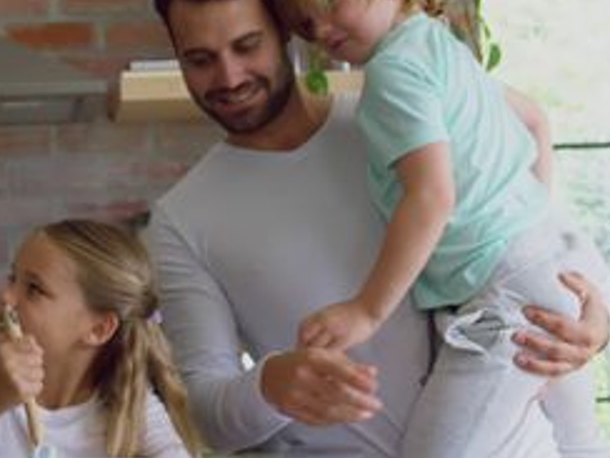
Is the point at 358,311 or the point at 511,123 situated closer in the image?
the point at 358,311

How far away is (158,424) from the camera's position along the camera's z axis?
2081mm

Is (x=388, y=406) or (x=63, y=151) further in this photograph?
(x=63, y=151)

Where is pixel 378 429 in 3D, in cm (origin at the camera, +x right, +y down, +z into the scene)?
(9, 24, 199)

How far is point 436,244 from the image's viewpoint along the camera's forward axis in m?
2.03

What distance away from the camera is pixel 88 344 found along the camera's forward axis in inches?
84.1

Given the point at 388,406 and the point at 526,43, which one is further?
the point at 526,43

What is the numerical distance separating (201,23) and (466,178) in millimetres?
405

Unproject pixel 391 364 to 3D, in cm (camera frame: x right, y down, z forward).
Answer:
(10, 16, 203)

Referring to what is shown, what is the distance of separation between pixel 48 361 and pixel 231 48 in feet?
1.53

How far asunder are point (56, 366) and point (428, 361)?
0.47 metres

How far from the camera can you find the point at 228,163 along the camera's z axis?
2.09 meters

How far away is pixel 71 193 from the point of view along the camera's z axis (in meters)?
3.93

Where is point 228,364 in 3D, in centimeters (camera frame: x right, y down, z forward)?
(-9, 17, 205)

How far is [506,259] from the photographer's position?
7.00ft

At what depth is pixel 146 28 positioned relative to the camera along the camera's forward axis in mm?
3976

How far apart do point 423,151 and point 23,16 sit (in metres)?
2.15

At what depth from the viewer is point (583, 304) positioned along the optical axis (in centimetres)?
196

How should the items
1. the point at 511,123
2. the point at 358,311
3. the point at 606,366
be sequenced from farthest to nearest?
1. the point at 606,366
2. the point at 511,123
3. the point at 358,311

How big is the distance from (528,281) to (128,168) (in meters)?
1.98

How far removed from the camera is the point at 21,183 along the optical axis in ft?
12.9

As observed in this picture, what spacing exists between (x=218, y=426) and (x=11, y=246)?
200 centimetres

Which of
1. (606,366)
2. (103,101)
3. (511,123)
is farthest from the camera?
(606,366)
